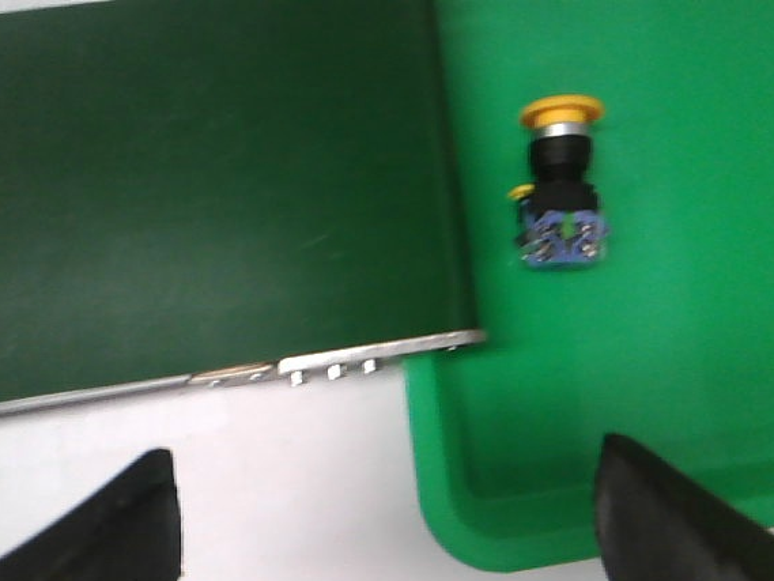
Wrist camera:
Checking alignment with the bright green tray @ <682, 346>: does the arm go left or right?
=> Right
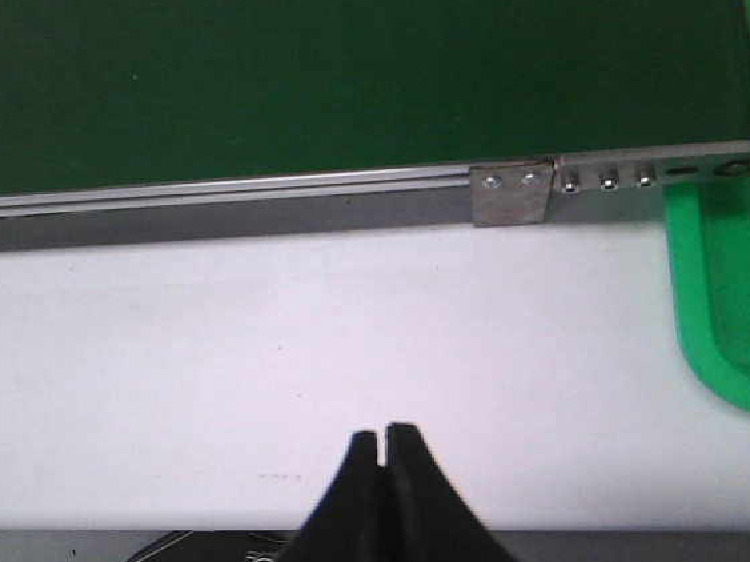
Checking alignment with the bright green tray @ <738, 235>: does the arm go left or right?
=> Right
